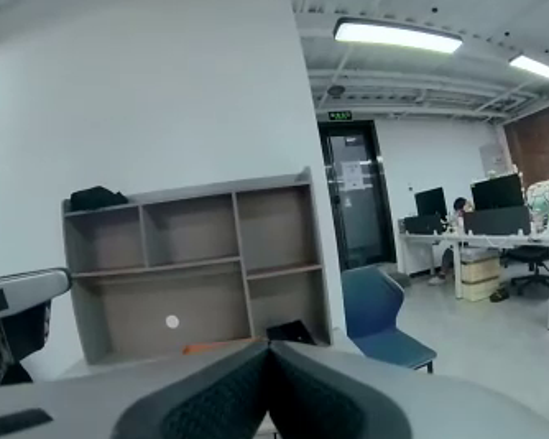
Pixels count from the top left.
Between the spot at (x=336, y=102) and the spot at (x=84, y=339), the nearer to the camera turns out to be the spot at (x=84, y=339).
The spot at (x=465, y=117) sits 13 feet from the camera.
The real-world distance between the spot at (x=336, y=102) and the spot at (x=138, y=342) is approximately 12 feet.
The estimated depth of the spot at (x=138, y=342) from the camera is 3 feet.
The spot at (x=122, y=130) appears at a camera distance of 3 feet.
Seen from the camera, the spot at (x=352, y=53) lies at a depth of 8 feet.
